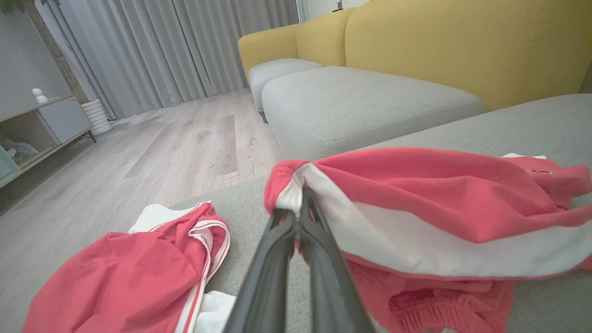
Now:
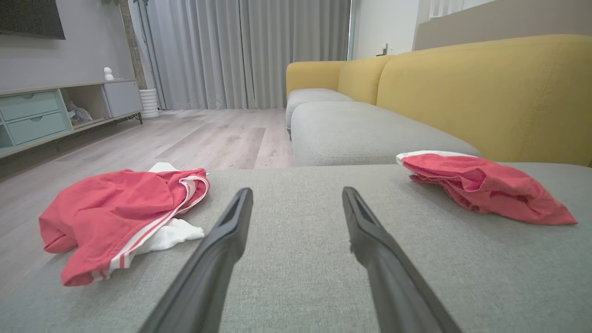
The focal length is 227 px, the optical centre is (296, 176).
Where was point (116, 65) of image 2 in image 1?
[44, 82]
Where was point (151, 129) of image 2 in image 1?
[108, 145]
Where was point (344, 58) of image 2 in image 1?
[296, 21]
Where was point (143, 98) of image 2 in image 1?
[88, 113]
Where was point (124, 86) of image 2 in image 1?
[62, 105]
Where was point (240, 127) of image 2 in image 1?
[206, 120]
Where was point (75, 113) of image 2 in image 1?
[15, 150]
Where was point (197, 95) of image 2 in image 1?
[147, 95]
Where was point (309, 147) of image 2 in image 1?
[303, 132]
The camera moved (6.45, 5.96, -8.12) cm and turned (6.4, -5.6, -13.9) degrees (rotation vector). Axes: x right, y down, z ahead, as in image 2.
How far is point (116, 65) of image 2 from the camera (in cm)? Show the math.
In image 1: (44, 82)
Lens distortion: too large to triangulate
Depth by eye: about 261.0 cm
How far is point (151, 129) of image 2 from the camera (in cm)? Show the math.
In image 1: (108, 145)
Lens distortion: small
With the camera's turn undone = (108, 145) rotated by (-6.4, 5.6, 13.9) degrees = (154, 134)
Shift in y = 134 - 129 = 5 px, too small to triangulate
Depth by eye: about 240.2 cm
